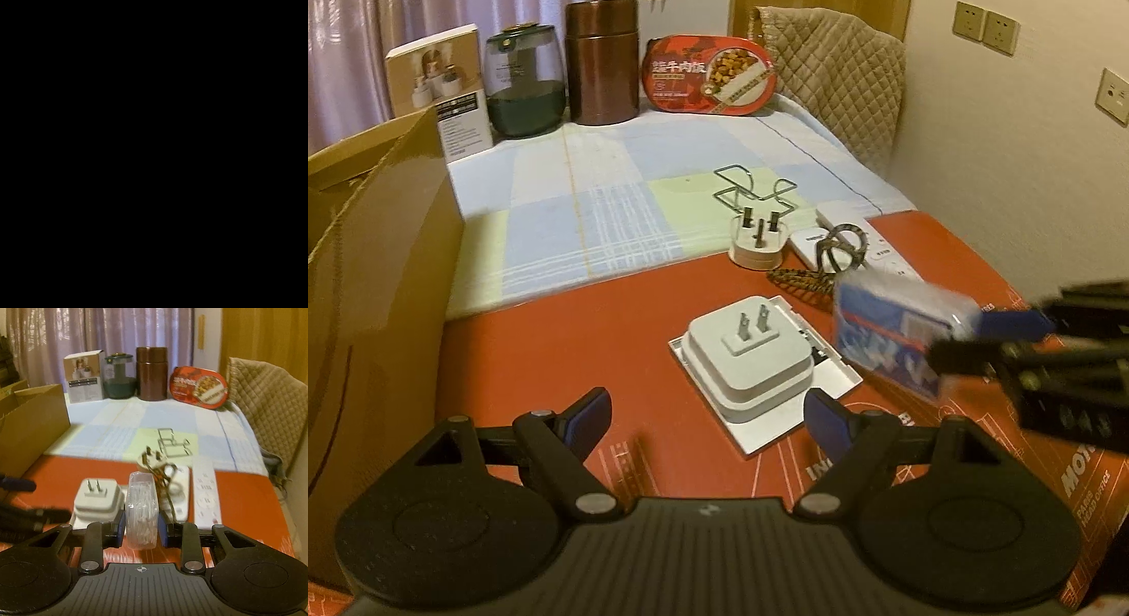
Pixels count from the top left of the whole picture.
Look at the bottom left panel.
- Report the depth difference of the brown canister near (152, 374) with respect to the white remote near (206, 493). A rough figure will do. Reply in plain English.
- Close to 29 centimeters.
- What's the range from the camera to the box near (141, 513)? A rough figure will do. Reply in plain English.
- Depth: 12 centimeters.
- Any idea how far the green jar near (119, 376) is from the white carton near (84, 376)? A rough figure will do. Reply in plain English.
- Straight line: 13 centimeters.
- For this image, determine the depth of the green jar near (119, 376). A rough figure will do. Reply in plain English.
- Somewhere near 56 centimeters.
- how far away is the white carton near (84, 376) from the camera in this shot
A rough figure will do. Reply in plain English.
- That's 55 centimeters.
- Find the distance between the red food pack near (200, 387) and the camera. A rough figure will do. Reply in plain English.
- The camera is 54 centimeters from the red food pack near (200, 387).
